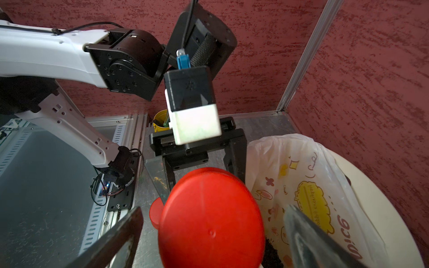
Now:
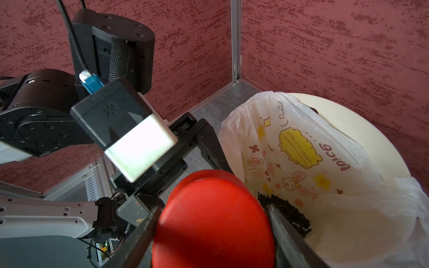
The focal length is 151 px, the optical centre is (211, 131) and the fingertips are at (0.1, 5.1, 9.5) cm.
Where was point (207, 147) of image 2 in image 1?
[234, 154]
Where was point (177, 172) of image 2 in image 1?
[197, 160]
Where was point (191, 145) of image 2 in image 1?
[221, 145]
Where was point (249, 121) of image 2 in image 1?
[277, 154]
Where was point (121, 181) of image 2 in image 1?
[157, 141]
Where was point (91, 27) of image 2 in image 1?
[196, 19]
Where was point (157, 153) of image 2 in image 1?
[205, 134]
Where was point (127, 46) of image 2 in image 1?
[214, 44]
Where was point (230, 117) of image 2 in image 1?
[261, 141]
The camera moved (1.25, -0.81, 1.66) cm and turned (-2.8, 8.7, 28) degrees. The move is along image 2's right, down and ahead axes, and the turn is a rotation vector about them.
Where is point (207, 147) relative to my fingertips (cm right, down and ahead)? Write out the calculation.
Same point in image 1: (234, 154)
Lens distortion: small
Without the rotation = (234, 154) rotated by (2.8, -8.7, -28) degrees = (218, 139)
Shift in x = 218 − 207 = 11 px
Pixels from centre = 218 − 211 = 7 px
Depth = (focal length × move right − pixels from centre × move ahead) / shift = (151 × 1.25 − 7 × 1.66) / 11 = (188.75 − 11.62) / 11 = 177.13 / 11 = 16.1 cm
Right of the camera = (x − centre x) × depth / focal length = (207 − 211) × 16.1 / 151 = -0.4 cm
Down from the camera = (y − centre y) × depth / focal length = (147 − 131) × 16.1 / 151 = 1.7 cm
Offset = (right, down, depth) − fingertips = (-0.4, 1.7, 16.1) − (0.1, 5.1, 9.5) = (-0.5, -3.4, 6.6) cm
If I closed now, would that point be between the fingertips? no
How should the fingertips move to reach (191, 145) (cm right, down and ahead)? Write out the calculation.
Same point in image 1: (221, 145)
Lens distortion: small
Without the rotation = (221, 145) rotated by (2.8, -8.7, -28) degrees = (203, 137)
Shift in x = 203 − 191 = 12 px
Pixels from centre = 203 − 211 = -8 px
Depth = (focal length × move right − pixels from centre × move ahead) / shift = (151 × 1.25 − (-8) × 1.66) / 12 = (188.75 − (-13.28)) / 12 = 202.03 / 12 = 16.8 cm
Right of the camera = (x − centre x) × depth / focal length = (191 − 211) × 16.8 / 151 = -2.2 cm
Down from the camera = (y − centre y) × depth / focal length = (145 − 131) × 16.8 / 151 = 1.6 cm
Offset = (right, down, depth) − fingertips = (-2.2, 1.6, 16.8) − (0.1, 5.1, 9.5) = (-2.3, -3.5, 7.3) cm
If I closed now, would that point be between the fingertips? no
